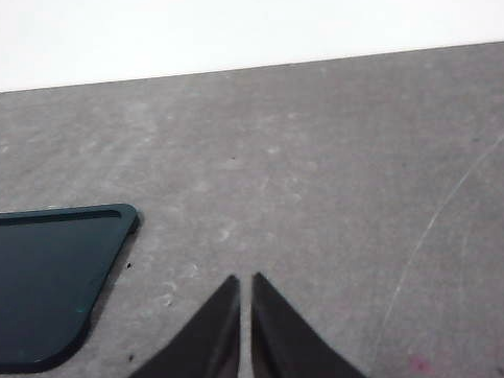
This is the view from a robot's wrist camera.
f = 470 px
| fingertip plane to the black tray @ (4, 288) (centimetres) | 18.0 |
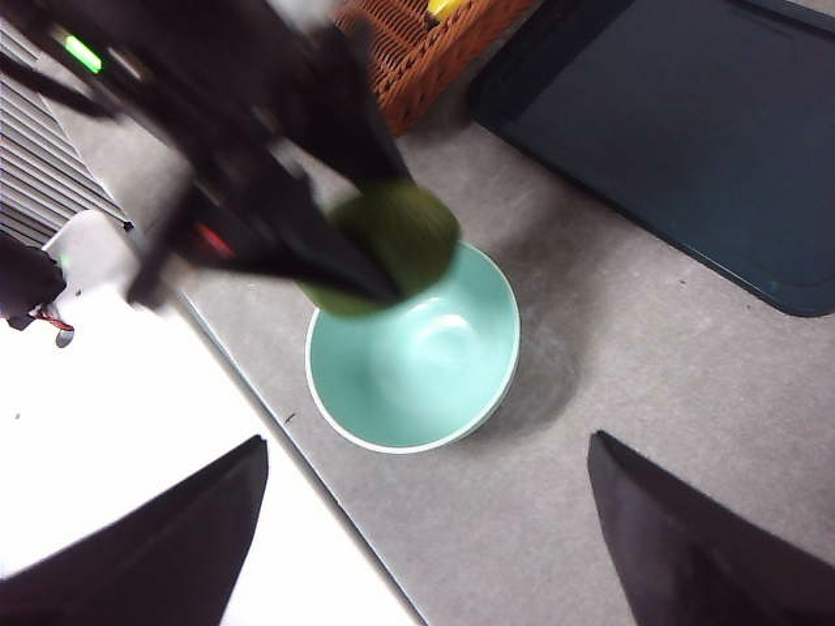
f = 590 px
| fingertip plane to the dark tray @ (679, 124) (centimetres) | 26.4 |
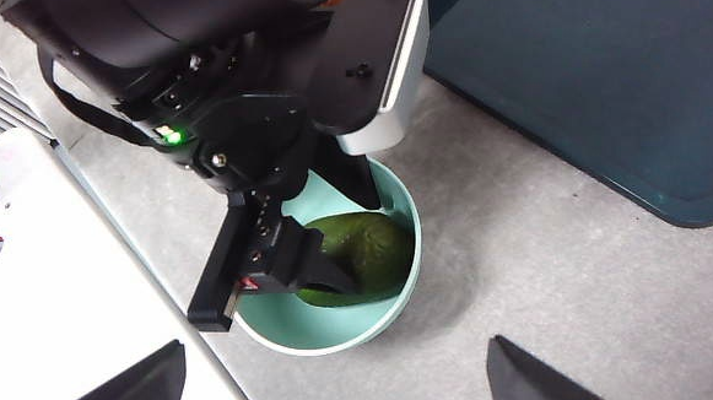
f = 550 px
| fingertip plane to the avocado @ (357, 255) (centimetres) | 16.8 |
